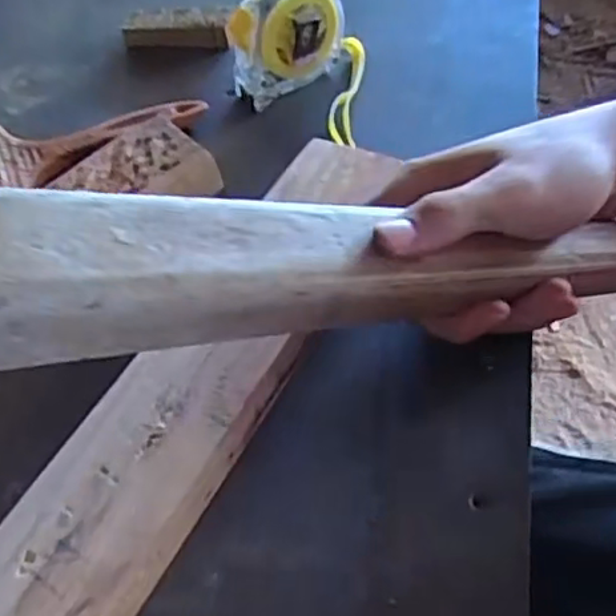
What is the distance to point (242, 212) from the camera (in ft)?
0.88

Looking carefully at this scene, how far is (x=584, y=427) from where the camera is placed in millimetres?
1131

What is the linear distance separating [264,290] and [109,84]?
0.33 m

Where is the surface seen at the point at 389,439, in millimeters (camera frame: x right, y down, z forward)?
(35, 57, 322)

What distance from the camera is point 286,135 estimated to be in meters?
0.49

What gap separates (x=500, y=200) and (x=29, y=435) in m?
0.23

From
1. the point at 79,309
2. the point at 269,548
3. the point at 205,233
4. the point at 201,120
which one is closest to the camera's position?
the point at 79,309

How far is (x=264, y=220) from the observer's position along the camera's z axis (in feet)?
0.89

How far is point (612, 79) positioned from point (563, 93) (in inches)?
4.28

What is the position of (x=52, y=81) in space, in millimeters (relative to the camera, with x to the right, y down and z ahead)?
(-175, -154, 527)

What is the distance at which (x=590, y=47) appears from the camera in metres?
1.73

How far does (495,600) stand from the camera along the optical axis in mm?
273

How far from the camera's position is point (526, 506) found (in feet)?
0.97

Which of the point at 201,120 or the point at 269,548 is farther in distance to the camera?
the point at 201,120

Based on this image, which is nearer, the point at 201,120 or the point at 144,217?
the point at 144,217

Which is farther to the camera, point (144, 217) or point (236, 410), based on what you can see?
point (236, 410)

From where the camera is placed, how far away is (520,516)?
29.2 centimetres

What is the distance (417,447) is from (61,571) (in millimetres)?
149

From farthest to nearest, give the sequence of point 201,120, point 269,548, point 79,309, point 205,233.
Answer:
1. point 201,120
2. point 269,548
3. point 205,233
4. point 79,309

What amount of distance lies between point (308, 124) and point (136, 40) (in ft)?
0.47

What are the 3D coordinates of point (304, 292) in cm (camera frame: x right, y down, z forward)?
(-0.1, -0.5, 26.9)

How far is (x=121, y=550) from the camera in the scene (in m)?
0.28

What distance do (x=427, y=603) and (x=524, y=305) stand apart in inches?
5.11
